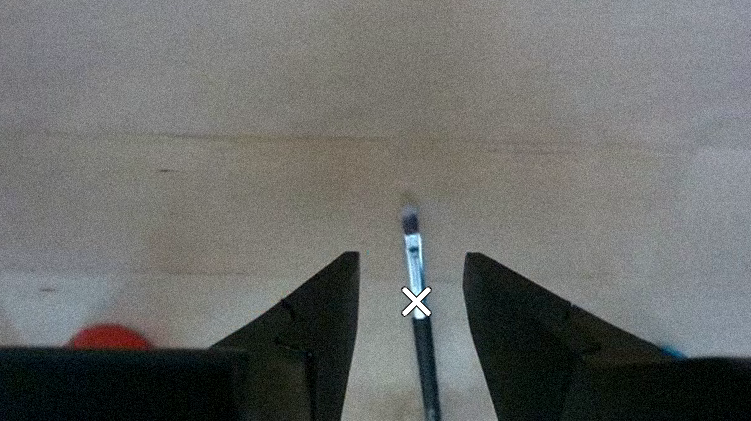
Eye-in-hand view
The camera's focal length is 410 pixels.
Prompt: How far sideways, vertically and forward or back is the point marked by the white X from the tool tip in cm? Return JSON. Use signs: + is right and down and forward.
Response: {"right_cm": 0.4, "down_cm": 2.2, "forward_cm": 1.7}

